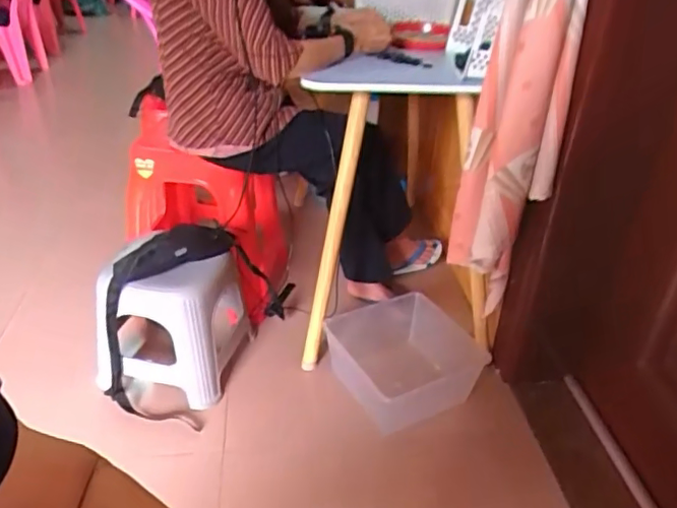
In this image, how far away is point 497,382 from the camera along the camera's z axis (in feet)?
4.86

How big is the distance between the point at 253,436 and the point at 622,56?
3.582 feet

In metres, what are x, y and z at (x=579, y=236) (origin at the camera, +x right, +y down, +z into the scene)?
(0.530, -0.039, 1.284)

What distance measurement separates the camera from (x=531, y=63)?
1.04 metres

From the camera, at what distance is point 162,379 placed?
1.36 metres

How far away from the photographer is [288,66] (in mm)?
1305

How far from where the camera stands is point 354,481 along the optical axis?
1.30 metres

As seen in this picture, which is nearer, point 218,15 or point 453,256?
point 218,15

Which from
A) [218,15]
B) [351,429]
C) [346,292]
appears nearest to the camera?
[218,15]

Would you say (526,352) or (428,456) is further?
(526,352)

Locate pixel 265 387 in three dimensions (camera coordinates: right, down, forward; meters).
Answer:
(-0.181, 0.333, 1.458)

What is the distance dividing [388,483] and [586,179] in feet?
2.55

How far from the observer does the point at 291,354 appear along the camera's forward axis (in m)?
1.54

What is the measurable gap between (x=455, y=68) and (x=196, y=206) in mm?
941

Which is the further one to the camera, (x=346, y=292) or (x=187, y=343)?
(x=346, y=292)

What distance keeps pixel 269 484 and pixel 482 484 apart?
47.2 centimetres

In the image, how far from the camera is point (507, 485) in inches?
48.74

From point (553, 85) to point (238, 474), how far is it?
1060 mm

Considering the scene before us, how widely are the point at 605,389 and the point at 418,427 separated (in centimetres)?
41.2

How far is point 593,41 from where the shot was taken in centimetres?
99.2

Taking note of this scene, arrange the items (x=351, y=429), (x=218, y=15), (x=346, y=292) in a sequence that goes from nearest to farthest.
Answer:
(x=218, y=15)
(x=351, y=429)
(x=346, y=292)

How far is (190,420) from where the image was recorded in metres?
1.38

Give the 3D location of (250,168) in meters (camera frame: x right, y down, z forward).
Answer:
(-0.224, -0.219, 1.492)
